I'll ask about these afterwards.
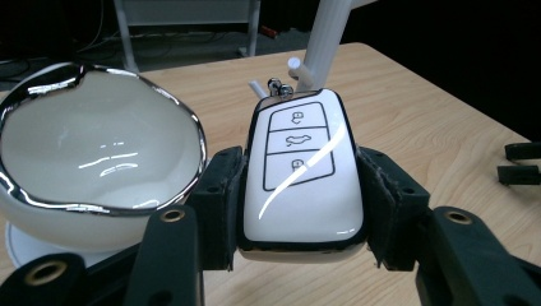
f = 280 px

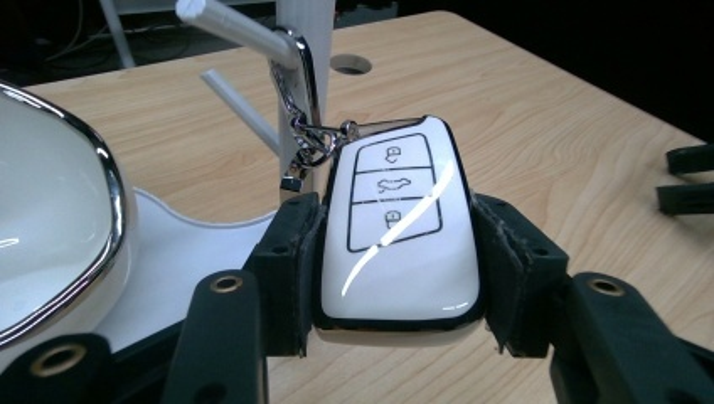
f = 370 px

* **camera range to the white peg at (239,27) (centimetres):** 9.7
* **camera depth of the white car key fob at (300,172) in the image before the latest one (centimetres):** 9.2
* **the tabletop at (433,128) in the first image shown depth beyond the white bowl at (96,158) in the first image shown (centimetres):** 20.1
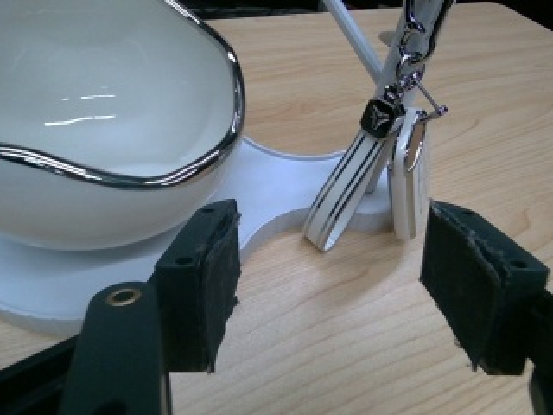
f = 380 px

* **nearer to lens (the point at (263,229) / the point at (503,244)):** point at (503,244)
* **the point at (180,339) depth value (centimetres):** 7.5
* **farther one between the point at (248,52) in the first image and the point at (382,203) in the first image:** point at (248,52) in the first image
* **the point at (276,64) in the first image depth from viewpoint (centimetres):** 49.9
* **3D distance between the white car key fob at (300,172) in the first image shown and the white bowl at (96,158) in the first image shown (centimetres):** 20.6
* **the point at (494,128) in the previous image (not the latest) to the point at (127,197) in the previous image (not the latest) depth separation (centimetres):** 20.1
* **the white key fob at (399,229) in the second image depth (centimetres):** 9.2
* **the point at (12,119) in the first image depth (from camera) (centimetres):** 15.4
